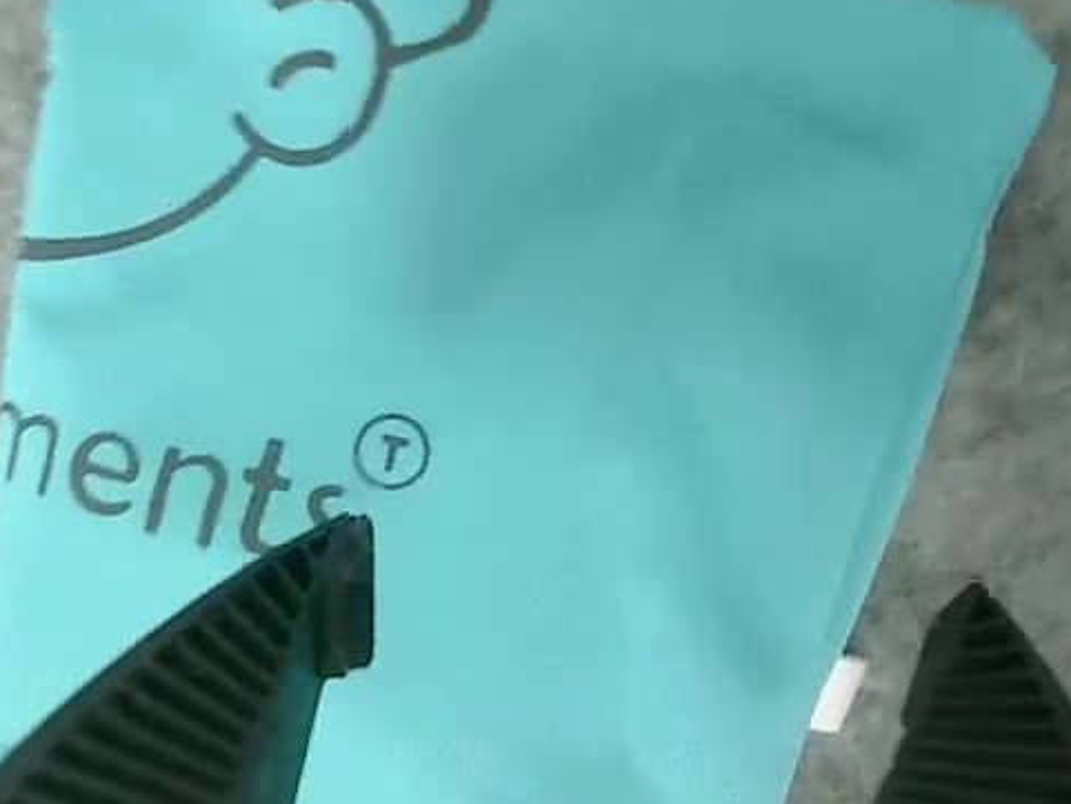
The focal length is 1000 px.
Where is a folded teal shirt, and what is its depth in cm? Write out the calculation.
Location: (598, 276)
Endpoints: (4, 362), (901, 497)
Span in pixels = sqrt((901 - 4)^2 + (497 - 362)^2) = 907 px
Actual span: about 15.8 cm
Depth = focal length * actual span / span in pixels = 1000 * 15.8 / 907 = 17.4 cm
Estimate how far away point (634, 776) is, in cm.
17.4
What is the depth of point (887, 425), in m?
0.160
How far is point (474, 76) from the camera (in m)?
0.163
